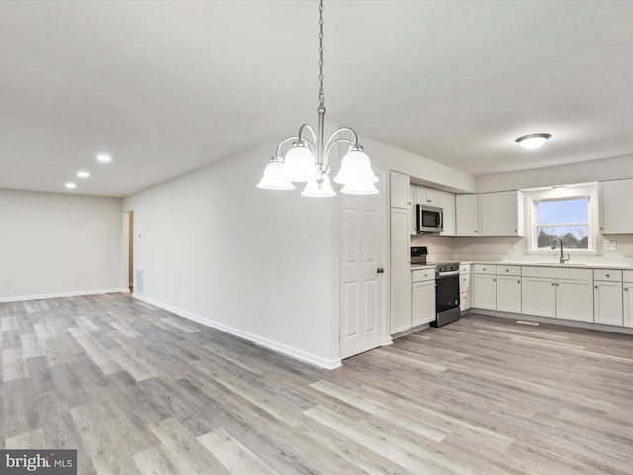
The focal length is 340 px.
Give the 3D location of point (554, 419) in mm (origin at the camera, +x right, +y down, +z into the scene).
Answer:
(1722, 1314, 2473)

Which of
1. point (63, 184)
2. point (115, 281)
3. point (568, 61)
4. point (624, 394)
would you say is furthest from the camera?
point (115, 281)

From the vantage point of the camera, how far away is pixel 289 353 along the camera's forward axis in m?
3.86

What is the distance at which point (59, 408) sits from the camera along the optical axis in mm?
2654

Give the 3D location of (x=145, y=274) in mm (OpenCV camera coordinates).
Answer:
(-3686, 801, 7379)

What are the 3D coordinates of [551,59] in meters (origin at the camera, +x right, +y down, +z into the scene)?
(1.61, -1.22, 2.34)

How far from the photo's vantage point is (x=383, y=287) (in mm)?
4121

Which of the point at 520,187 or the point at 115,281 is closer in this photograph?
the point at 520,187

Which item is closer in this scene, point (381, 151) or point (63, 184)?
point (381, 151)

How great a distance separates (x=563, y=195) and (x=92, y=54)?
6563 millimetres

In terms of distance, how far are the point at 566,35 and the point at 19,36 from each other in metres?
3.27

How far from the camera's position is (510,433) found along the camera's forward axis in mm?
2281

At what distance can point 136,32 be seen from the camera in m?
2.00

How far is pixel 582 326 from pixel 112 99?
6599 millimetres

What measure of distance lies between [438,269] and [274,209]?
2.73 meters

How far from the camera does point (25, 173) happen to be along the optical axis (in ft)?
19.3

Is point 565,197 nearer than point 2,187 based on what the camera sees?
Yes

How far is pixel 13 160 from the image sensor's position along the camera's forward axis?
5.00m

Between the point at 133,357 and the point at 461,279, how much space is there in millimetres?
4989

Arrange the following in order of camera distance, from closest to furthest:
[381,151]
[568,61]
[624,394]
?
1. [568,61]
2. [624,394]
3. [381,151]

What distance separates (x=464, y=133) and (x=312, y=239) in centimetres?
211

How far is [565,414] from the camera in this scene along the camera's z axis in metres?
2.54

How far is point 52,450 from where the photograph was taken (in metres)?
2.11
